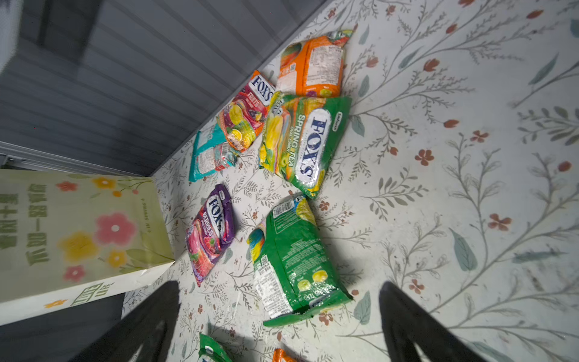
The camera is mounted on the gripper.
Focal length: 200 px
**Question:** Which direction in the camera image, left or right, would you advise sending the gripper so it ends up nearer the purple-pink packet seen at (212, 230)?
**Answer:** Left.

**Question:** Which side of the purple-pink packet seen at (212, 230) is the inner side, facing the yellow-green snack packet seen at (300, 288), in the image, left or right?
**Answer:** Right.

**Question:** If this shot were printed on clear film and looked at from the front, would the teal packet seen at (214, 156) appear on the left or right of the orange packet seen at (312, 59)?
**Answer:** Left.

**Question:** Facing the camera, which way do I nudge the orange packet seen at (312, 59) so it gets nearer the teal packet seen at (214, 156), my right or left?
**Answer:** Right.

